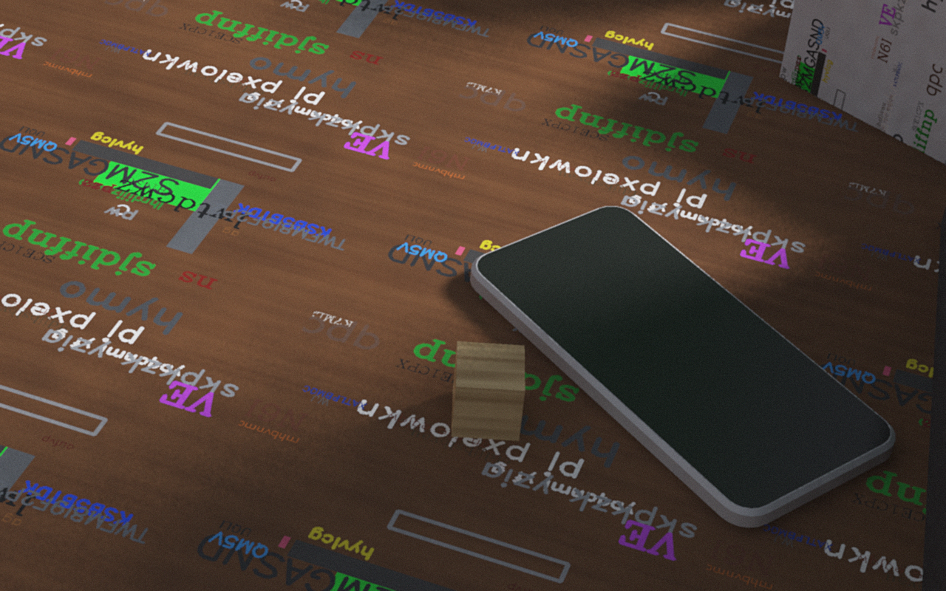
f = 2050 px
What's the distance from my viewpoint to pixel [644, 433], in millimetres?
656 millimetres.
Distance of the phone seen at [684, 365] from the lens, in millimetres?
681 millimetres.
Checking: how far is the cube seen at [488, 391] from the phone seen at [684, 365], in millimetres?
75 millimetres.
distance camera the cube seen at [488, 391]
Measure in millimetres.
645 millimetres.
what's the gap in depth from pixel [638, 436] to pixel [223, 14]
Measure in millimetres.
181 millimetres.
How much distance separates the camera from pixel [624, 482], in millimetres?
648 millimetres.
